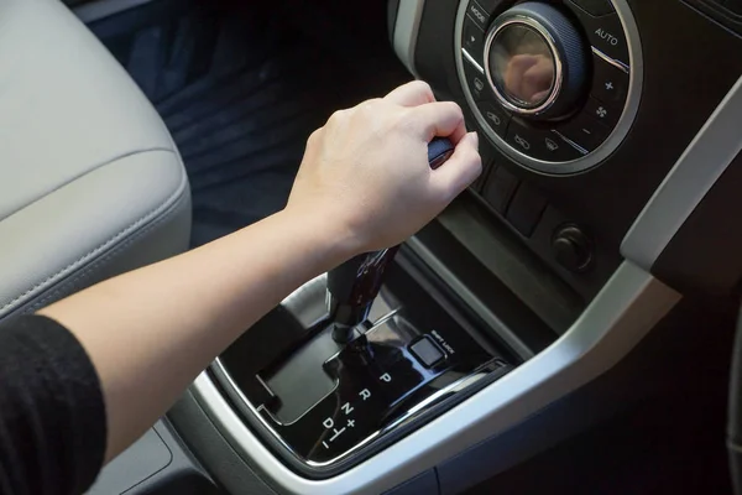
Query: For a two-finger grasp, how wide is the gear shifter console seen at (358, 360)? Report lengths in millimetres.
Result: I'd put it at 162 millimetres.
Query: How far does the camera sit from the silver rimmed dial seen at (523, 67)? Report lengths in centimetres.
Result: 76.1 centimetres or so.
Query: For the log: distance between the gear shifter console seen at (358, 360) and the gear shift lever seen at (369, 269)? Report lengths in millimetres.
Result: 83 millimetres
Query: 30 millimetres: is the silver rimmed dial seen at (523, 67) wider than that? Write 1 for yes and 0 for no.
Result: 1
